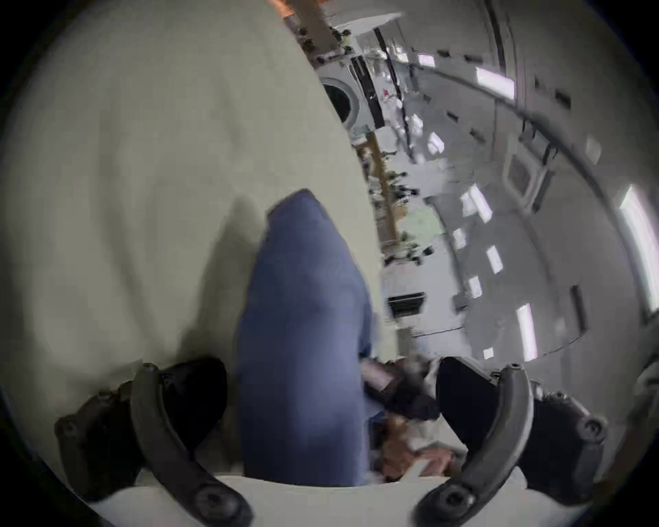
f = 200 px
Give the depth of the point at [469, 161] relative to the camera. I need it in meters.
5.02
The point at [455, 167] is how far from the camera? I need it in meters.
5.19
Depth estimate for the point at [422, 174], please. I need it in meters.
5.65
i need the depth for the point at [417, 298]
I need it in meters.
4.96
